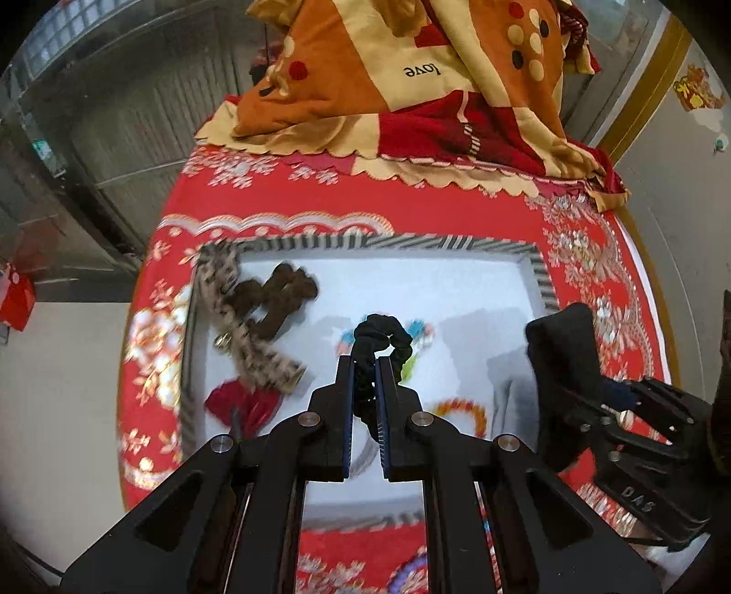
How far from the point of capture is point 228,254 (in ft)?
0.632

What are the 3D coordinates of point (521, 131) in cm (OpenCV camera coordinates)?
(25.0, -26.2, 33.2)

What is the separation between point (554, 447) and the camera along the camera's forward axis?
0.130 m

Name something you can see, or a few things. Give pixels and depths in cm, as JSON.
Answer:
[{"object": "striped-rim tray", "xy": [365, 241], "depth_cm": 23.8}, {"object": "brown scrunchie", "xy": [274, 297], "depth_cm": 21.7}, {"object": "black scrunchie", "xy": [381, 336], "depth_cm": 13.9}]

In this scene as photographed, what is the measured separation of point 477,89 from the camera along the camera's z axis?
31.5cm

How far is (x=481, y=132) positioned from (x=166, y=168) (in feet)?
2.636

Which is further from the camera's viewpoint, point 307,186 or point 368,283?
point 307,186

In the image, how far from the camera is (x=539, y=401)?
145mm

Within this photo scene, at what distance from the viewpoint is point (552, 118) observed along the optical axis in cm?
33.4

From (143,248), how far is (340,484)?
4.109 ft

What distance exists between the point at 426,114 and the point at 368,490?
1.466ft

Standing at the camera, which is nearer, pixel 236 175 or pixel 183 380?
pixel 183 380

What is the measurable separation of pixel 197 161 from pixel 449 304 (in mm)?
354

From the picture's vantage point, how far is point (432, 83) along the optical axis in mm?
313

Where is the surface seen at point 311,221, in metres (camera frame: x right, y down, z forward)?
(-0.052, -0.079, 0.279)

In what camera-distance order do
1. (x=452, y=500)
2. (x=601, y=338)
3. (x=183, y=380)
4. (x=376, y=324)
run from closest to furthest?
1. (x=452, y=500)
2. (x=376, y=324)
3. (x=183, y=380)
4. (x=601, y=338)

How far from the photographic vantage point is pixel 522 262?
0.889 ft

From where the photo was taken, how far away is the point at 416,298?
252 millimetres
